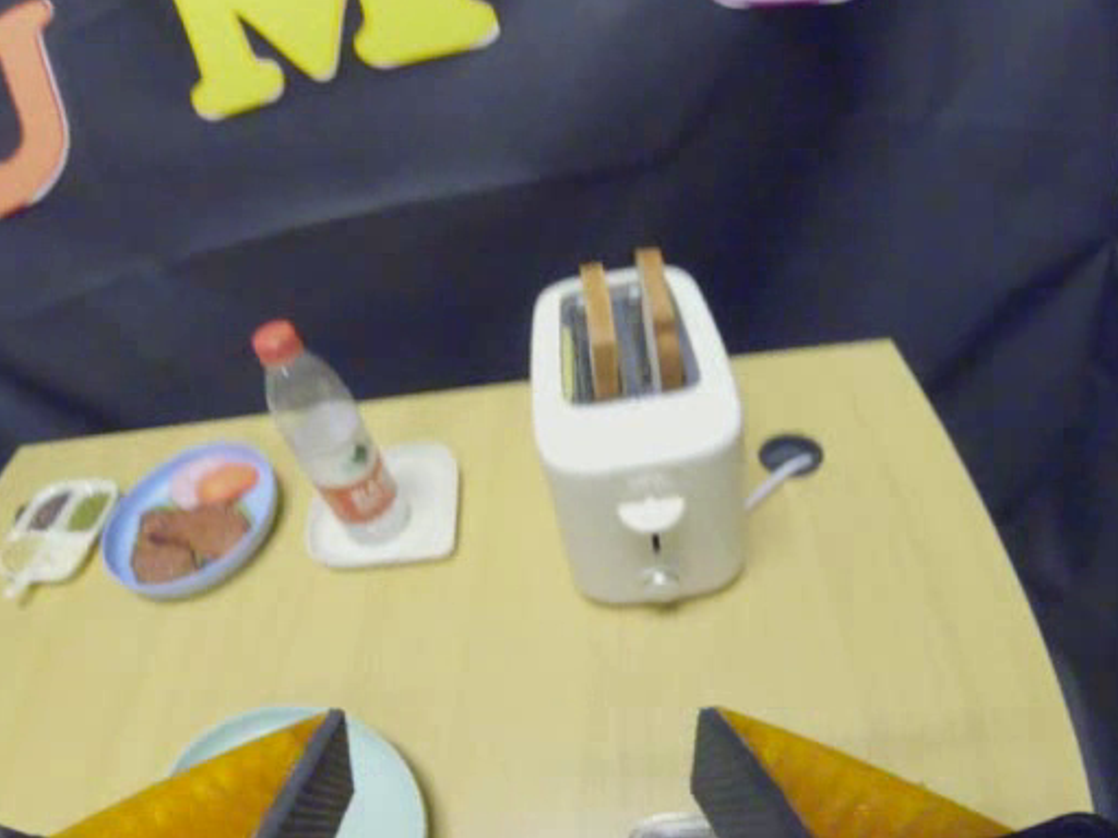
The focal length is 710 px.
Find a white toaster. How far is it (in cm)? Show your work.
Position in the image: (638, 465)
Edge pixels: (542, 458), (742, 404)
Span in the image = sqrt((742 - 542)^2 + (458 - 404)^2) = 207 px
Real span: about 11.7 cm
Distance = focal length * real span / span in the image = 710 * 11.7 / 207 = 40.1 cm
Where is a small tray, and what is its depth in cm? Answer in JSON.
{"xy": [55, 531], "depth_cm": 64.1}
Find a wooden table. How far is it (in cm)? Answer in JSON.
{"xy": [527, 651], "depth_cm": 47.0}
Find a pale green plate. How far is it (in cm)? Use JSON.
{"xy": [385, 836], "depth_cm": 35.8}
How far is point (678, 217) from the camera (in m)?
0.71
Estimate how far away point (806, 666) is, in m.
0.41
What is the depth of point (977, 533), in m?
0.45
